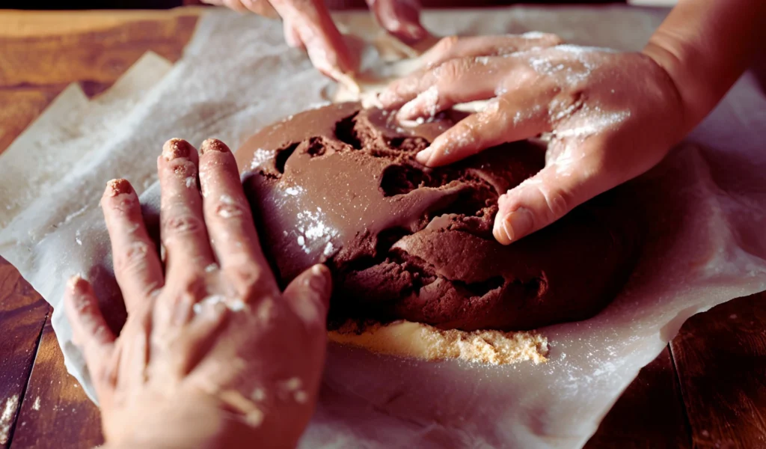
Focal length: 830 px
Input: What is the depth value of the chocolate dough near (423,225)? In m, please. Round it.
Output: Estimated at 0.46 meters.
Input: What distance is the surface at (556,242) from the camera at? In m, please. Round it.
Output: Roughly 0.47 meters.
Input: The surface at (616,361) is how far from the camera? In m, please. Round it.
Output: That's 0.44 meters.
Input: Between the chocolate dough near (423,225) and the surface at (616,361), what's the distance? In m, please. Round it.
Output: Just about 0.13 meters.
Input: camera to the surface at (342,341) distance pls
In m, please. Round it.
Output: Roughly 0.46 meters from the viewpoint.
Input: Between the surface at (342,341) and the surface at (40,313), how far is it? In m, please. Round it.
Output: I get 0.18 meters.
